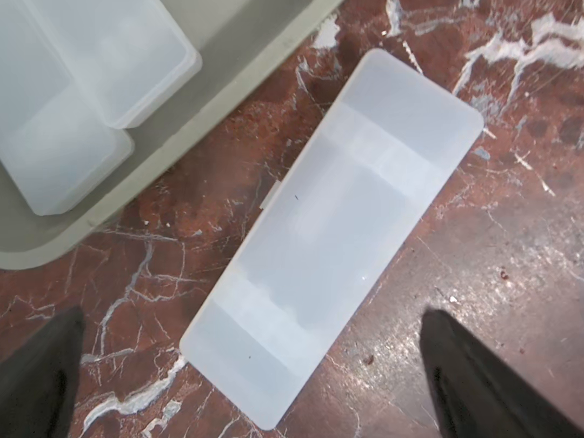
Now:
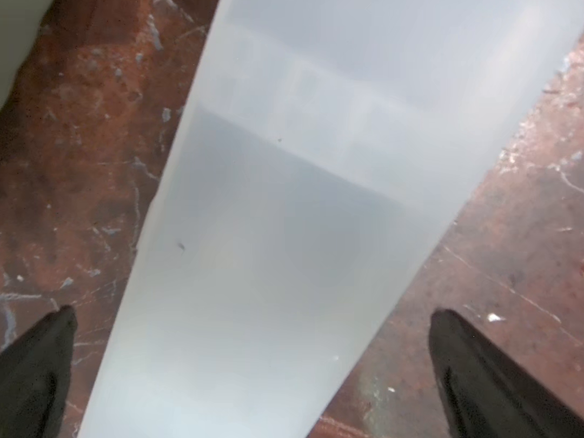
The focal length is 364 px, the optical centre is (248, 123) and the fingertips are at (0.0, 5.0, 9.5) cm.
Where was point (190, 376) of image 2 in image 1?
[277, 284]
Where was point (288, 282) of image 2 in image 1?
[344, 229]
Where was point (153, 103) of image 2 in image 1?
[283, 135]
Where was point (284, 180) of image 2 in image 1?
[353, 174]
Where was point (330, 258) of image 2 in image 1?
[367, 218]
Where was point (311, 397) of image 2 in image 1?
[340, 306]
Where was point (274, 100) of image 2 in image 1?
[354, 138]
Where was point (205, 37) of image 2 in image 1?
[327, 107]
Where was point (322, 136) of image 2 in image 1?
[374, 157]
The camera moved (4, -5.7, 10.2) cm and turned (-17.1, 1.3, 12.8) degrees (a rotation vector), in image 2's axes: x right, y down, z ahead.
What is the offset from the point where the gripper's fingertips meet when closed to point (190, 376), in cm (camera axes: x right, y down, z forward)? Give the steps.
In image 1: (277, 284)
Lens distortion: small
Corrected for the turn = (277, 284) rotated by (17.1, -1.3, -12.8) degrees = (287, 158)
Parallax in y = 158 − 376 = -218 px
Pixels from centre = 158 − 123 = 35 px
Depth = (focal length × move down − pixels from centre × move ahead) / parallax = (364 × (-5.7) − 35 × 10.2) / (-218) = (-2074.8 − 357) / (-218) = -2431.8 / (-218) = 11.2 cm
Right of the camera ≈ -1.8 cm
Down from the camera ≈ 7.3 cm
Offset = (right, down, depth) − fingertips = (-1.8, 7.3, 11.2) − (0.0, 5.0, 9.5) = (-1.8, 2.3, 1.7) cm
Between the fingers? no
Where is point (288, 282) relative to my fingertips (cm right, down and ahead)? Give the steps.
In image 1: (344, 229)
Lens distortion: small
Corrected for the turn = (344, 229) rotated by (17.1, -1.3, -12.8) degrees = (341, 96)
Parallax in y = 96 − 282 = -186 px
Pixels from centre = 96 − 123 = -27 px
Depth = (focal length × move down − pixels from centre × move ahead) / parallax = (364 × (-5.7) − (-27) × 10.2) / (-186) = (-2074.8 − (-275.4)) / (-186) = -1799.4 / (-186) = 9.7 cm
Right of the camera ≈ 1.1 cm
Down from the camera ≈ 4.0 cm
Offset = (right, down, depth) − fingertips = (1.1, 4.0, 9.7) − (0.0, 5.0, 9.5) = (1.1, -1.0, 0.2) cm
Between the fingers? maybe
